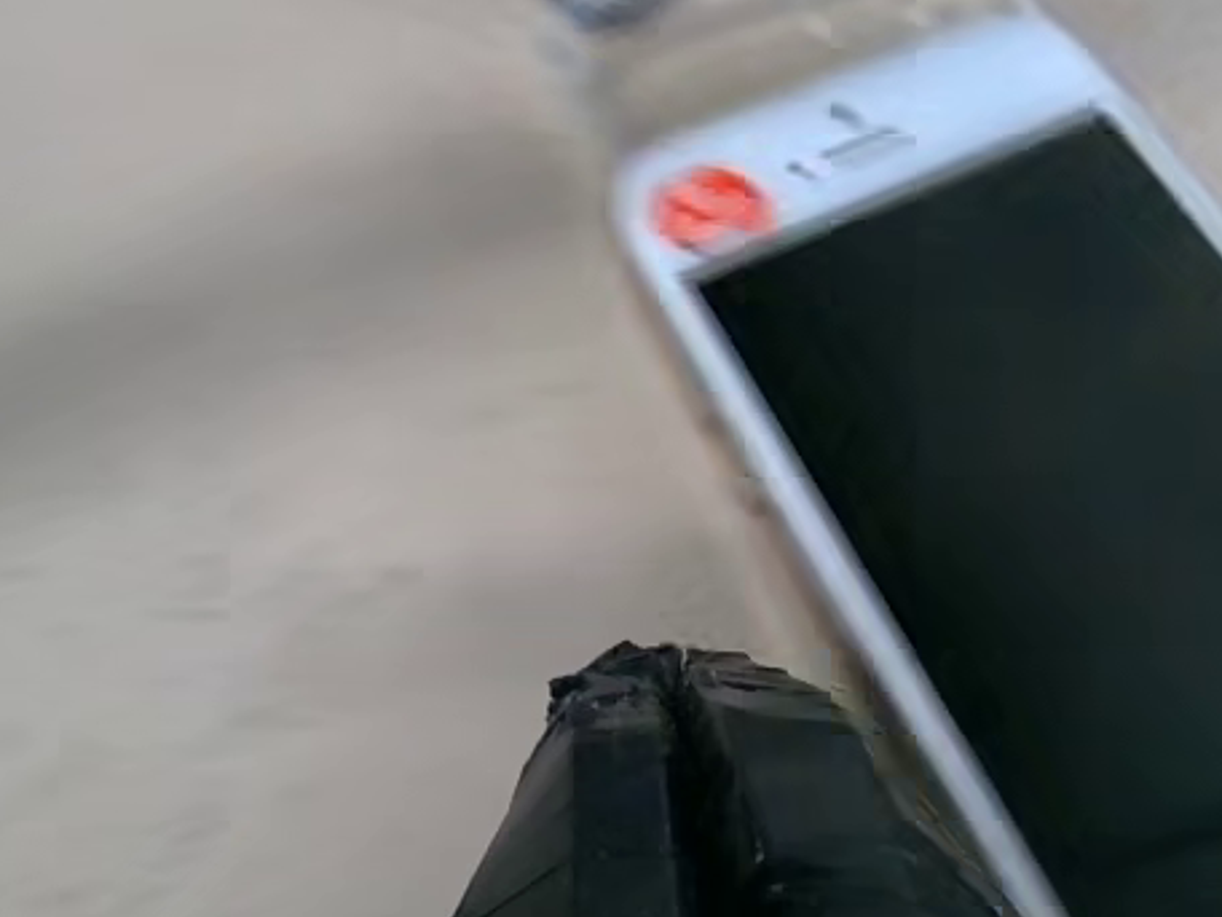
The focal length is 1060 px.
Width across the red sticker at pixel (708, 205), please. 13 mm
